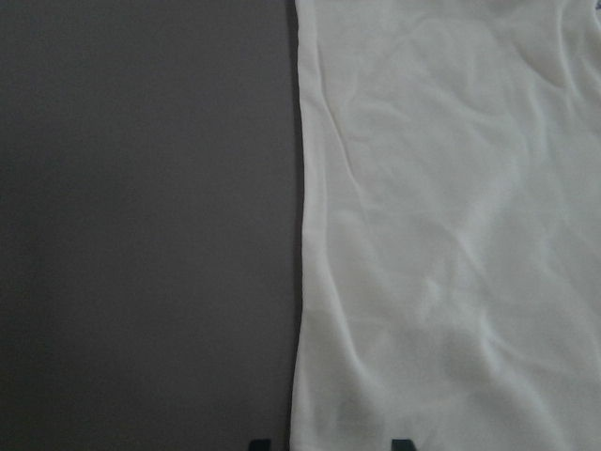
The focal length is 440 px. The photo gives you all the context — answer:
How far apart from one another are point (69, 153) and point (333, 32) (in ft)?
0.417

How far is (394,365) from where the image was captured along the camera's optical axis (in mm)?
168

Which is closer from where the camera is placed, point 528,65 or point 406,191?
point 406,191

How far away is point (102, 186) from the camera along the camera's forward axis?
0.575ft

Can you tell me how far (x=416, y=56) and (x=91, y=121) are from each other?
147 millimetres

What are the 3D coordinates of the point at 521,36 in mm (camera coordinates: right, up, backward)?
(106, 93, -210)

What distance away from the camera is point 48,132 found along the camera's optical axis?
0.585ft

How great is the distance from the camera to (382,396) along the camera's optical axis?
0.165 meters

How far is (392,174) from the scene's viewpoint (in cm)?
18.8

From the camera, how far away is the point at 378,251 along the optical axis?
179mm

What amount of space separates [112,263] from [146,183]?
0.113 feet

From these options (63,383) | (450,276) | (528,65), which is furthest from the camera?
(528,65)

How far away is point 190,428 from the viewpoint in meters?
0.157

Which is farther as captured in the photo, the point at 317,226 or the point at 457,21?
the point at 457,21

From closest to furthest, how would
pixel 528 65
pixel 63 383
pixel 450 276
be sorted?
pixel 63 383 < pixel 450 276 < pixel 528 65

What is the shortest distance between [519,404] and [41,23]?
0.255 meters

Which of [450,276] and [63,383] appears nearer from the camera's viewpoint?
[63,383]

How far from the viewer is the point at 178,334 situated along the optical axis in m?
0.164

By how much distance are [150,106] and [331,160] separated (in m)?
0.080

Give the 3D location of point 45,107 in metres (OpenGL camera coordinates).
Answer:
(-0.106, 0.050, -0.181)

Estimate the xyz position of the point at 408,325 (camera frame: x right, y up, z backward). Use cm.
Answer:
(4.2, -3.8, -17.2)

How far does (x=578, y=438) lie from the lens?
0.169 m

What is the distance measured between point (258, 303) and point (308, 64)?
10.8cm
